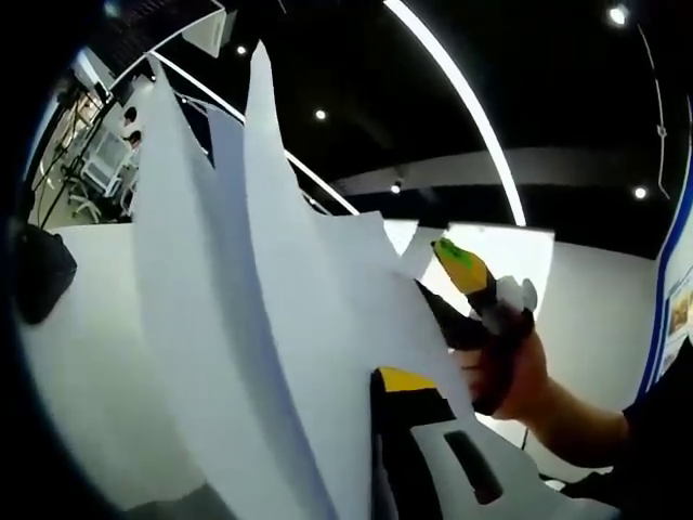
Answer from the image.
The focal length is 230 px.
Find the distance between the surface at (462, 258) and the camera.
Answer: 17.7 cm
